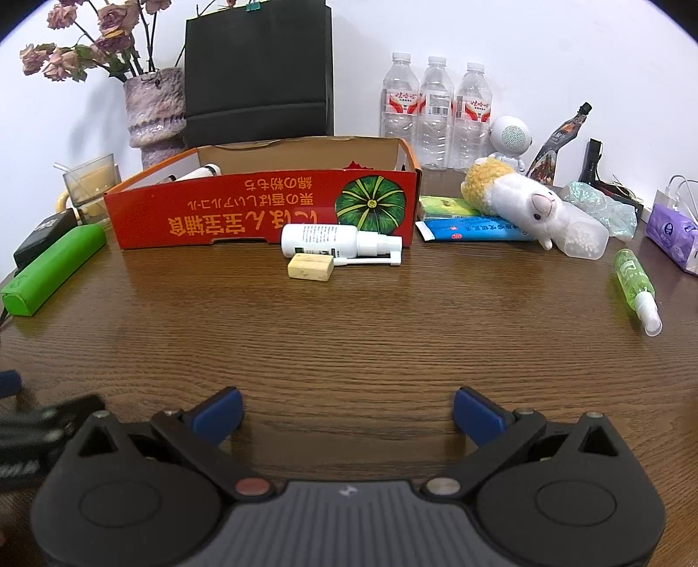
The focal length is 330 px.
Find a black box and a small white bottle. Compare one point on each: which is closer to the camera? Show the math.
Black box: pixel (258, 70), depth ≈ 39.2 cm
Small white bottle: pixel (345, 243), depth ≈ 24.9 cm
Depths: 24.9 < 39.2
Closer to the camera: small white bottle
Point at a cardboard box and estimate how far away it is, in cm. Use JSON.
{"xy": [323, 180], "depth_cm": 24.5}
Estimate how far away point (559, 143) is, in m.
0.381
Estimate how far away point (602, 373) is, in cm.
16.3
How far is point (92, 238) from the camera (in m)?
0.295
